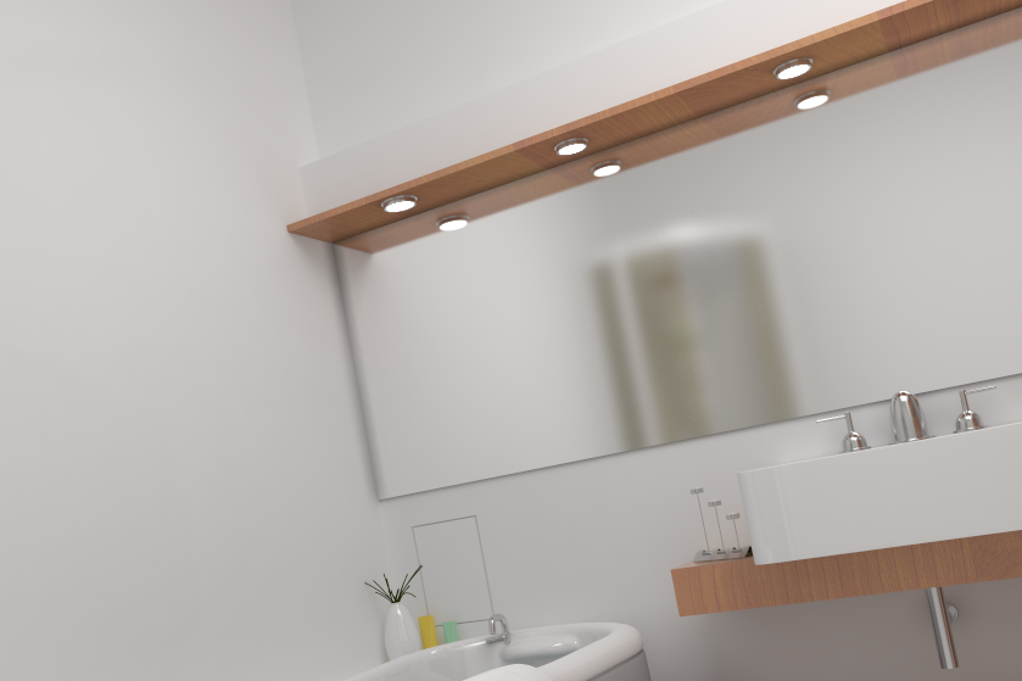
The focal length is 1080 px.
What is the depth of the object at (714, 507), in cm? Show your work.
Opposite edges: (701, 487), (701, 562)
Real size ~ 19.9 cm
Size in pixels = 562 - 487 = 75 px
Distance from the camera = focal length * real size / size in pixels = 1080 * 19.9 / 75 = 286.6 cm
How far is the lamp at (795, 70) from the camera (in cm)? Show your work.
Opposite edges: (774, 75), (812, 60)
Real size ~ 10.7 cm
Size in pixels = sqrt((812 - 774)**2 + (75 - 60)**2) = 41 px
Distance from the camera = focal length * real size / size in pixels = 1080 * 10.7 / 41 = 281.9 cm
